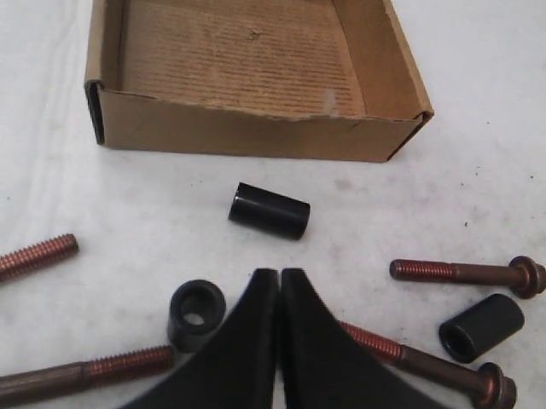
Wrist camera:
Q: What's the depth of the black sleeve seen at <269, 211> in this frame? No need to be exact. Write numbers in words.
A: Seven inches
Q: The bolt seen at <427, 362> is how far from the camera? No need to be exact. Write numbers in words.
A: Seven inches
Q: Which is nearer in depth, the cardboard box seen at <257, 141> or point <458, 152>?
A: The cardboard box seen at <257, 141>
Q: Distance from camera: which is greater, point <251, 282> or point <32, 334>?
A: Point <32, 334>
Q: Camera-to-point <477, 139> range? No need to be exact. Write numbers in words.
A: Ten inches
